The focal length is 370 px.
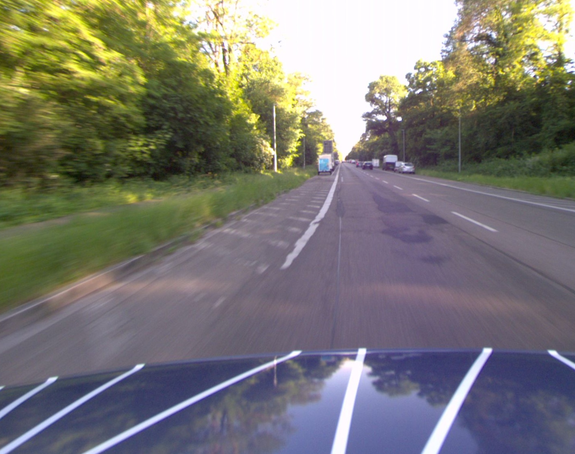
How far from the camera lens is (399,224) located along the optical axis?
29.0 feet

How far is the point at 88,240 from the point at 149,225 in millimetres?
1651

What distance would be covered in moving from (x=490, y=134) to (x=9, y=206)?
122ft

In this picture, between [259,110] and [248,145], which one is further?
[259,110]

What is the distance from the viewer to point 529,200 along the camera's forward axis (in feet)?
42.4

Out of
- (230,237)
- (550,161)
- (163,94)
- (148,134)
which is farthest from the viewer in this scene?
(550,161)

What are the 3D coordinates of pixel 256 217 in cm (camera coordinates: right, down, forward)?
(-86, -33, 1220)

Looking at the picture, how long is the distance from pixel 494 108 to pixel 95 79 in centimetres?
3570

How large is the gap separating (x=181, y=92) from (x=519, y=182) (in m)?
18.0

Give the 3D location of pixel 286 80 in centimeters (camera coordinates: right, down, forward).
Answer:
(8, -2236, 5520)

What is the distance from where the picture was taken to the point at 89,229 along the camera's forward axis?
7.11 m

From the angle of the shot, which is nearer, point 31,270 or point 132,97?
point 31,270

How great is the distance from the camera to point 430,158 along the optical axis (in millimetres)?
60808

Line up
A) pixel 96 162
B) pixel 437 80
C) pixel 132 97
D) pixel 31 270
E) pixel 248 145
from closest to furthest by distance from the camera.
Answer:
pixel 31 270 < pixel 132 97 < pixel 96 162 < pixel 248 145 < pixel 437 80

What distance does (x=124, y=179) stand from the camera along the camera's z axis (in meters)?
15.9

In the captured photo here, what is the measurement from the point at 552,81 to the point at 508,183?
16.3 metres

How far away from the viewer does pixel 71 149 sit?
1353cm

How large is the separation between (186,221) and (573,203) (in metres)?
13.1

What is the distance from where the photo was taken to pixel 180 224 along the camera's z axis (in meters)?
8.98

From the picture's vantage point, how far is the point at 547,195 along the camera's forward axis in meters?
15.0

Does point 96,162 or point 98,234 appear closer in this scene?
point 98,234

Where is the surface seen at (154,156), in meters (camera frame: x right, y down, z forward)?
(-5.67, -3.21, 17.69)

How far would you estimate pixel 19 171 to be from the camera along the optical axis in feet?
41.4
